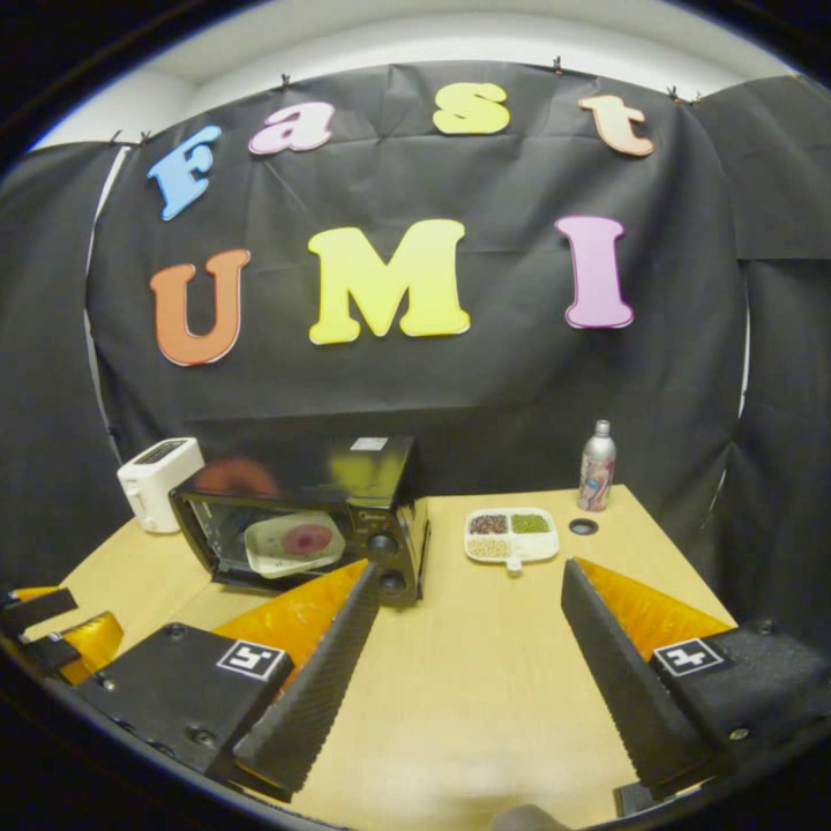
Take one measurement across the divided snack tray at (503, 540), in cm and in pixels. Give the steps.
Actual span ~ 15.8 cm
Edge pixels: (464, 540), (558, 540)
Span in the image = 558 - 464 = 94 px
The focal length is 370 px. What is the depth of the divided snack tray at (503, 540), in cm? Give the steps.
Distance = focal length * actual span / span in the image = 370 * 15.8 / 94 = 62.2 cm
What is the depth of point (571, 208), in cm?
68.4
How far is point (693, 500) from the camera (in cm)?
87.8
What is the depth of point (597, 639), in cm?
9.4
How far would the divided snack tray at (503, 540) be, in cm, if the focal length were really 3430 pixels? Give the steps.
Distance = focal length * actual span / span in the image = 3430 * 15.8 / 94 = 576.5 cm
